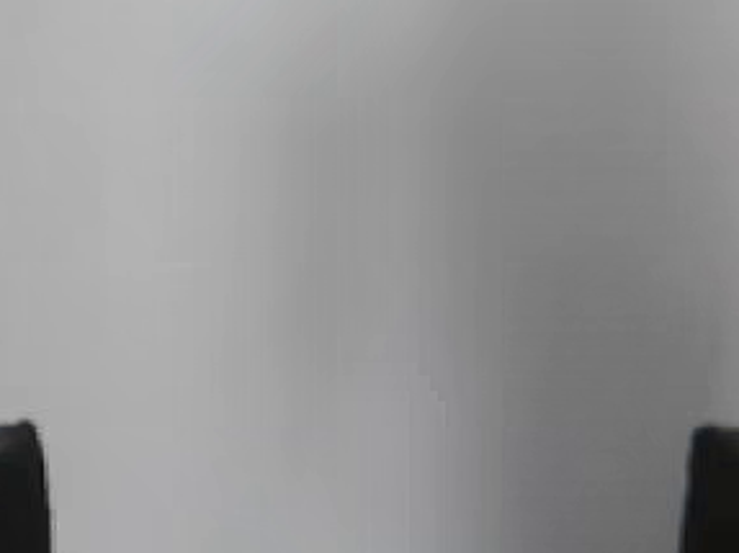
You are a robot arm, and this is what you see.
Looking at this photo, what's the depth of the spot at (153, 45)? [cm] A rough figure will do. about 28 cm
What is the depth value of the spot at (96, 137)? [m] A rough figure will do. about 0.29 m
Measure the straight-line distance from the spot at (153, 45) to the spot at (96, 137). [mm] about 26 mm
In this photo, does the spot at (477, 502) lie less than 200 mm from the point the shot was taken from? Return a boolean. false
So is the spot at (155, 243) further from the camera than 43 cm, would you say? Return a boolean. false
